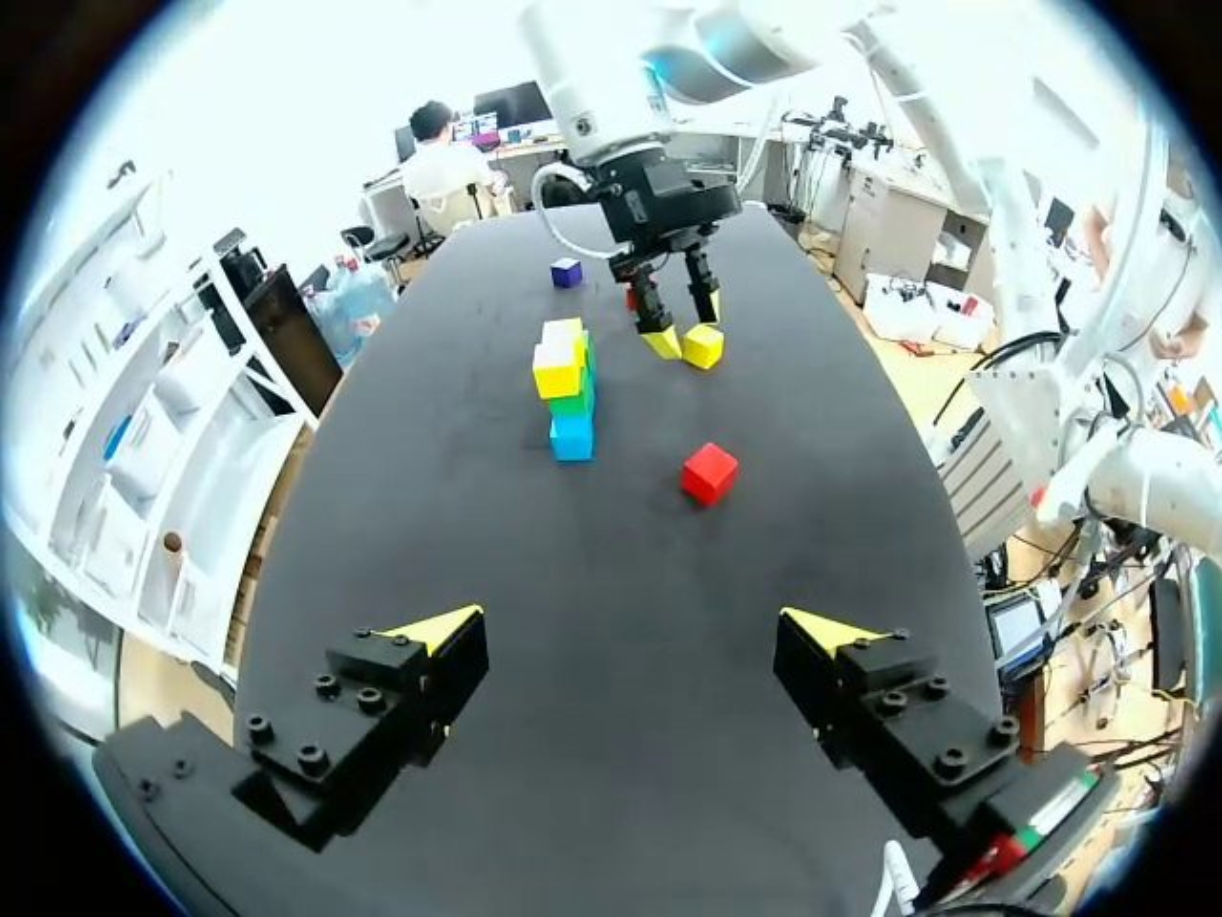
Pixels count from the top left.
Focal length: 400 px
[INFO] the yellow cube at [558, 373] real width: 33 mm
[INFO] the red cube at [711, 472] measured width: 37 mm
[INFO] the red cube at [711, 472] vs the blue cube at [566, 272] closest: the red cube
